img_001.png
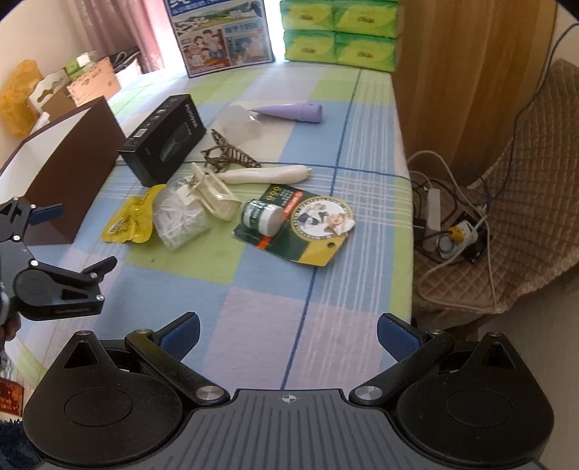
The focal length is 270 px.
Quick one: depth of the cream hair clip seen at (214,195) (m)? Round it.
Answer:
0.27 m
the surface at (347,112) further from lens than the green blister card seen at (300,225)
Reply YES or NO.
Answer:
YES
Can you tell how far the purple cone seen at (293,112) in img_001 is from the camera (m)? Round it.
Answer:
0.37 m
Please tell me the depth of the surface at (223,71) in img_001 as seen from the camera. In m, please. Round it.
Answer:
0.55 m
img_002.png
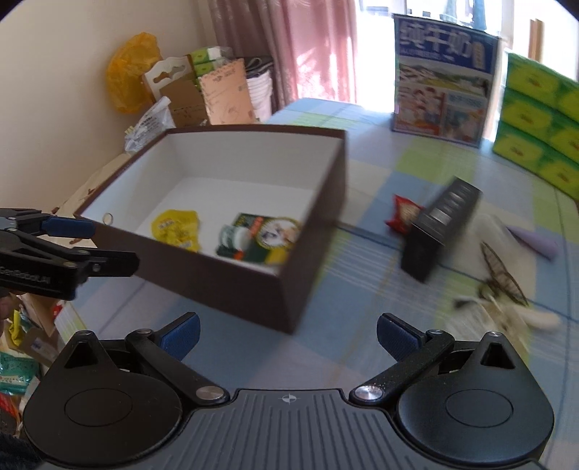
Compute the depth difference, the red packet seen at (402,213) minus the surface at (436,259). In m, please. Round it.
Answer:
0.09 m
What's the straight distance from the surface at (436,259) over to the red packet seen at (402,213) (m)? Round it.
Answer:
0.11 m
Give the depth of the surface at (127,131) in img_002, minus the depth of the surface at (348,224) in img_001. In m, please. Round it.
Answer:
0.68 m
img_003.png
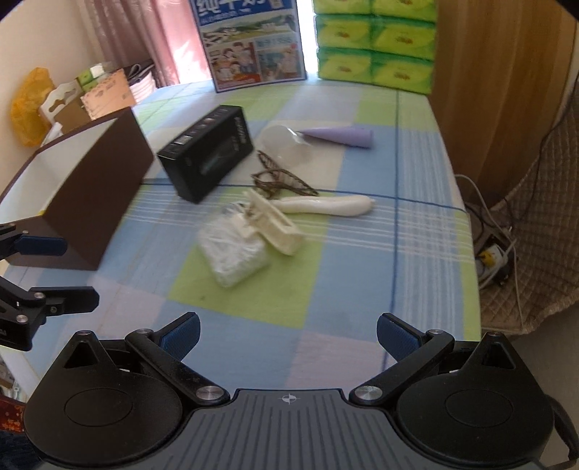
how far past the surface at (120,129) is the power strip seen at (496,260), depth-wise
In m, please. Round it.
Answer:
0.16 m
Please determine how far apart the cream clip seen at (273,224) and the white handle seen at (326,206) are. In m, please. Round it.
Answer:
0.07 m
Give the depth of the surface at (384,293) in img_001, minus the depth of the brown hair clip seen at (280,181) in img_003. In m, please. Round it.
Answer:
-0.10 m
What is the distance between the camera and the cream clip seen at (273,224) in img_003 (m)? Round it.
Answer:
0.26 m
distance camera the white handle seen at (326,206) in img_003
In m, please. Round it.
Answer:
0.30 m
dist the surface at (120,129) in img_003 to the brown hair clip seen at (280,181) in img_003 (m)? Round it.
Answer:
0.27 m
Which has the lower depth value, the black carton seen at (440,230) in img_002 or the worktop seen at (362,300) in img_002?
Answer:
the black carton
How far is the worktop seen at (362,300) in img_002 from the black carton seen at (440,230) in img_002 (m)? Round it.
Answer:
0.12 m
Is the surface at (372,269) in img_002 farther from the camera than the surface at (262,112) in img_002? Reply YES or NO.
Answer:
NO
